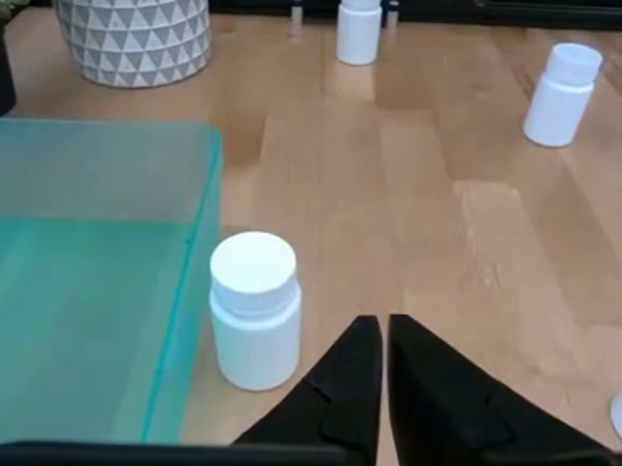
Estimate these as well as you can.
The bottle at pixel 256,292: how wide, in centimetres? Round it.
Best guess: 4 centimetres.
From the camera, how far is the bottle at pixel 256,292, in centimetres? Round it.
Maybe 22 centimetres.
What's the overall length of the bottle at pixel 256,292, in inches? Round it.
Around 3 inches, longest side.
